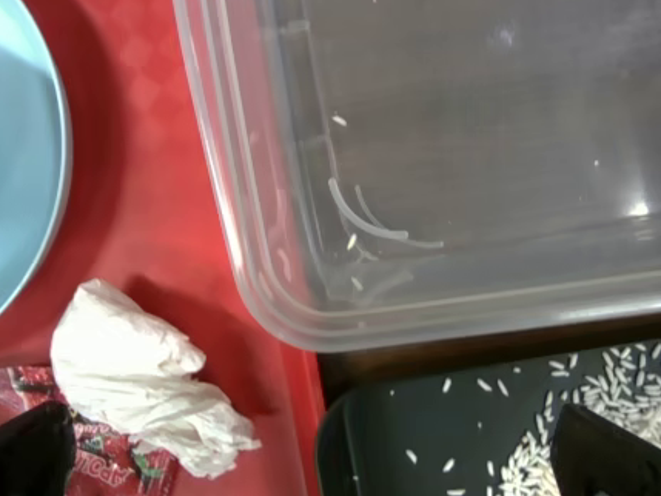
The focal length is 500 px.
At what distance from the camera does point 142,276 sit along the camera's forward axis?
206 millimetres

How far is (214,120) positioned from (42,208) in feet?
0.439

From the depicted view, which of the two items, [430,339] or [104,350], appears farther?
[430,339]

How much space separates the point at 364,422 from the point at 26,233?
0.159m

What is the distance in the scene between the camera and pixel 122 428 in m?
0.183

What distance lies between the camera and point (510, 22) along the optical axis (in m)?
0.196

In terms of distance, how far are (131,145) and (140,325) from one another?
7.7 centimetres

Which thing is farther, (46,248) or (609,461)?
(46,248)

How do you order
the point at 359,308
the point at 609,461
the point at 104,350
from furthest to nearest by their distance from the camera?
the point at 359,308
the point at 104,350
the point at 609,461

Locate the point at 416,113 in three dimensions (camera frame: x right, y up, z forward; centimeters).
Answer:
(3.4, 5.3, 19.9)

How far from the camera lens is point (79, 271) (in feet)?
0.680

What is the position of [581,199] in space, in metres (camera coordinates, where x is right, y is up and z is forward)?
(0.099, 0.019, 0.199)

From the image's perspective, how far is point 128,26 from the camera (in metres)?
0.201

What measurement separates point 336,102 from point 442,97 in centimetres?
4.2

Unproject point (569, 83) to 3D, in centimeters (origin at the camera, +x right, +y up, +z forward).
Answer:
(9.3, 6.4, 19.7)

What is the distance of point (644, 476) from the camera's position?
0.234ft

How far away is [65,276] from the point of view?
0.680ft

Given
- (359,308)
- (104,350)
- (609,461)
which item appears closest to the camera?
(609,461)

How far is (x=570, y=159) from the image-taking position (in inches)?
7.81

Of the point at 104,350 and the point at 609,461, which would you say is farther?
the point at 104,350

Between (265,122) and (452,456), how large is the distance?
15.5cm

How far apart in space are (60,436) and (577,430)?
0.092m

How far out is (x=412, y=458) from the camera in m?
0.207
